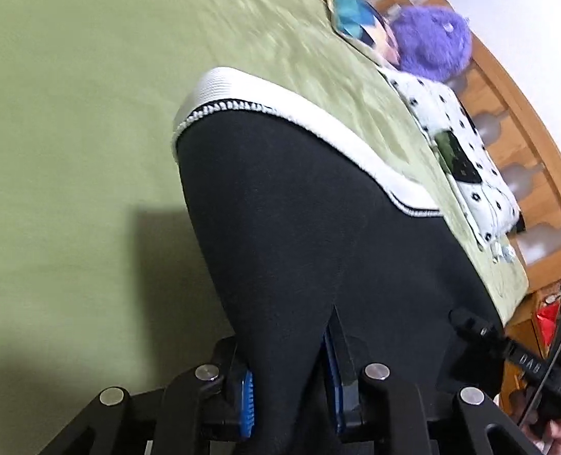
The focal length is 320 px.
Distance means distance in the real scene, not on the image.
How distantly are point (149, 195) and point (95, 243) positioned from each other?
6.1cm

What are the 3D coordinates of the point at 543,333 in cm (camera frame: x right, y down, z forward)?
(72.9, 29.5, 61.3)

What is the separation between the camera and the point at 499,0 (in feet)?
2.98

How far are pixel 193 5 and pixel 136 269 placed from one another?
442 millimetres

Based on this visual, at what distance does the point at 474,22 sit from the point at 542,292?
1.19 meters

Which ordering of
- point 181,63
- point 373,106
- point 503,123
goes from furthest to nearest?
point 503,123, point 373,106, point 181,63

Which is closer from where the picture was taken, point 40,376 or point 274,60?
point 40,376

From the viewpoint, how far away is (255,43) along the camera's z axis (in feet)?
1.52

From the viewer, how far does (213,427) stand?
0.07 m

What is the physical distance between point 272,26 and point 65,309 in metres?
0.60

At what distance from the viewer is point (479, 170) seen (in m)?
0.87

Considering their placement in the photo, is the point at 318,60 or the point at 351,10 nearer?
the point at 318,60

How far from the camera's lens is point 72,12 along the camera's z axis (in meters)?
0.25

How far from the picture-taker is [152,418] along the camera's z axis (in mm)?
65

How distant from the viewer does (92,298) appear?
17.1 cm

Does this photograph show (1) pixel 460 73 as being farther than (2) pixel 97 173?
Yes

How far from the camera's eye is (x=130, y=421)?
6.2cm

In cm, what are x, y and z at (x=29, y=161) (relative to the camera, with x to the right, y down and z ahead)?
(-18.6, -4.9, 17.5)

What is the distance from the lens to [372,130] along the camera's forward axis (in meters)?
0.58

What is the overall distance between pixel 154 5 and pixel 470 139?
1113 mm

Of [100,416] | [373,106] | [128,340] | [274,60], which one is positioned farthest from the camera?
[373,106]

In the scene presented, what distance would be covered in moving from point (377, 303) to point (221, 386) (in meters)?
0.12

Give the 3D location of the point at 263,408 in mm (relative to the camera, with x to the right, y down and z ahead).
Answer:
(-6, 56, 87)
